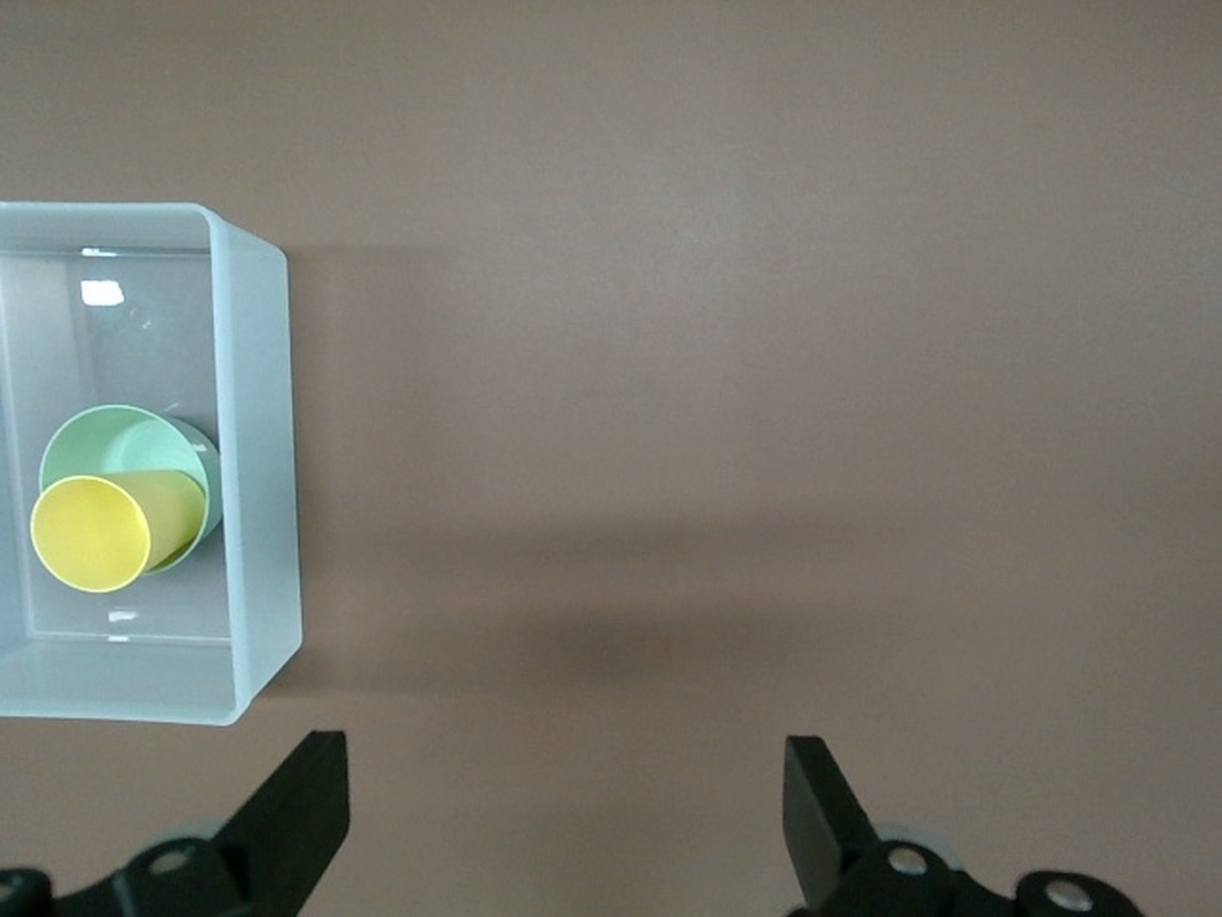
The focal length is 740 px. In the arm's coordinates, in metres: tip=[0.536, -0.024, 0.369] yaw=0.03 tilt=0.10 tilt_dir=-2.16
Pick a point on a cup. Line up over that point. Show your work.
Cup: pixel (104, 530)
Spot straight below the gripper: (633, 464)
Gap right in the picture ≈ -0.342 m
Gap up in the picture ≈ -0.027 m
Picture right, in the arm's axes = (cos(yaw), sin(yaw)) = (cos(0.03), sin(0.03)) = (1.000, 0.030)
Picture up, in the arm's axes = (-sin(yaw), cos(yaw)) = (-0.030, 1.000)
Move = gap right * picture right + gap up * picture up = -0.342 * (1.000, 0.030) + (-0.027) * (-0.030, 1.000) = (-0.341, -0.037) m
New position = tip + move = (0.536, -0.024) + (-0.341, -0.037) = (0.195, -0.061) m
Distance to move = sqrt((-0.341)^2 + (-0.037)^2) = 0.343 m
Lined up already (within 0.02 m)? 0.343 >= 0.02, so no
